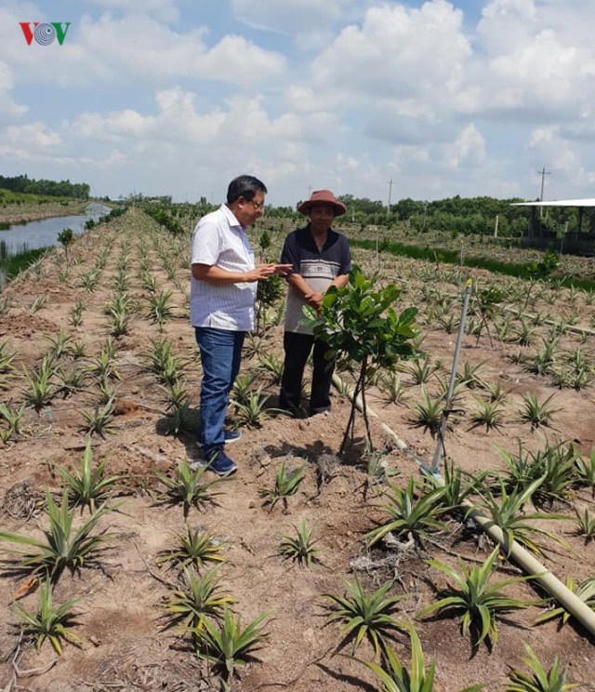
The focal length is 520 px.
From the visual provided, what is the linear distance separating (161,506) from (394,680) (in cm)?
175

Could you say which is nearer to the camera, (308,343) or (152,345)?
(308,343)

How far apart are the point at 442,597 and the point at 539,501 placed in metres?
1.27

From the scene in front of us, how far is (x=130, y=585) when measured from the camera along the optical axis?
8.50 feet

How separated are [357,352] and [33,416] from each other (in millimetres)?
2901

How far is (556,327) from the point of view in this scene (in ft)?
25.8

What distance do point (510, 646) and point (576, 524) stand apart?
1251 millimetres

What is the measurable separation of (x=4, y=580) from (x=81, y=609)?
47 cm

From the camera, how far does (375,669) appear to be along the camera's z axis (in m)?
2.02

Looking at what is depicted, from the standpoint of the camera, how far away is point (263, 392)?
518 centimetres

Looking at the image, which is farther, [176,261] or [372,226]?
[372,226]

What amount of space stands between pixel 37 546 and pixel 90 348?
4101 millimetres

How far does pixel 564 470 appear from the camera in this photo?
3488 mm

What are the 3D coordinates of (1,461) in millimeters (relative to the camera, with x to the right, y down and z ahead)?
(-2058, 804, 3615)

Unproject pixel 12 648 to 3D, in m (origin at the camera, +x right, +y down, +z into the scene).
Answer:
(-1.19, 1.26, 2.17)

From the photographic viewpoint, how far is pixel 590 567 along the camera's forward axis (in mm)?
2848

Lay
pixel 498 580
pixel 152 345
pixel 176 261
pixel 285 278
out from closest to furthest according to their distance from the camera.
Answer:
pixel 498 580 → pixel 285 278 → pixel 152 345 → pixel 176 261

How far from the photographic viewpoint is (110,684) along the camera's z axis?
2018 mm

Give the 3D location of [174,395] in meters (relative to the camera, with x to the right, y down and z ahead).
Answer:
(-1.10, 0.44, 4.63)

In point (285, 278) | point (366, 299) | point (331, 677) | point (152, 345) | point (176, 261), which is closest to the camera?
point (331, 677)

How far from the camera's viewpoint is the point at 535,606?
2533 millimetres

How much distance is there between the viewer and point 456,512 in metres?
3.18

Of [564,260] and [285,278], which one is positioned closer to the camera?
[285,278]
